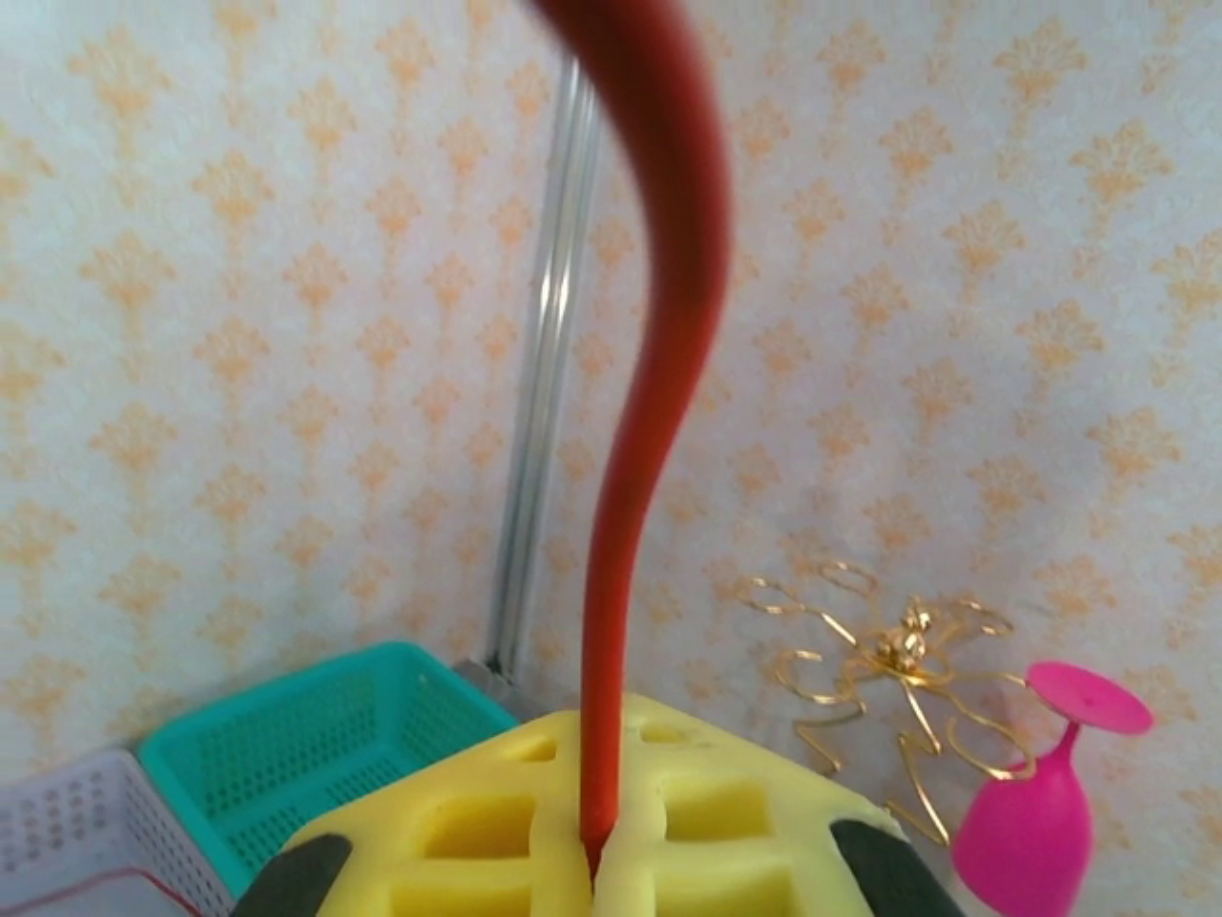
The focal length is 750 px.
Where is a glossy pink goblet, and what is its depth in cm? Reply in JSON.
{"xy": [1020, 849], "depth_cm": 51.9}
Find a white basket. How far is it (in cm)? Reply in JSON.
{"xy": [86, 820], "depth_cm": 59.6}
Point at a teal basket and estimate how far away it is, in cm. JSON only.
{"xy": [252, 765], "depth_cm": 66.0}
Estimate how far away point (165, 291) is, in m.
0.533
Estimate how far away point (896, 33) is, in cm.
59.0
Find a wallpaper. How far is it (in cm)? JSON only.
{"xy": [961, 390], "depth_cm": 61.0}
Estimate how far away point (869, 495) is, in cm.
67.0
